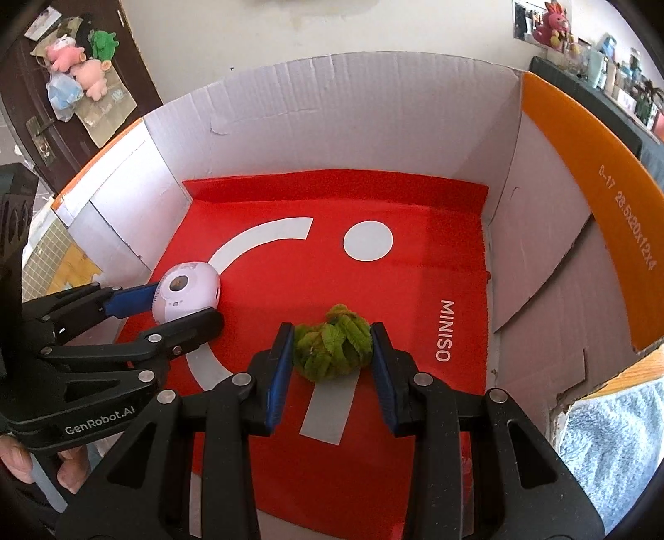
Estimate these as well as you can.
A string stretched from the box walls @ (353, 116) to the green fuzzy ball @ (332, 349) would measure 0.126 metres.
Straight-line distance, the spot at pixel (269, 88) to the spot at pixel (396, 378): 0.166 metres.
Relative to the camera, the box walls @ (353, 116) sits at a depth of 0.132 metres.
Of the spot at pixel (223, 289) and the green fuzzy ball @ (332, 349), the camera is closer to the green fuzzy ball @ (332, 349).
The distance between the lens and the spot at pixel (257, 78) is 0.124 metres.
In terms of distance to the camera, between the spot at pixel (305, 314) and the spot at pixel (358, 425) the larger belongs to the spot at pixel (305, 314).
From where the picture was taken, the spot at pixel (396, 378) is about 0.076 metres away.
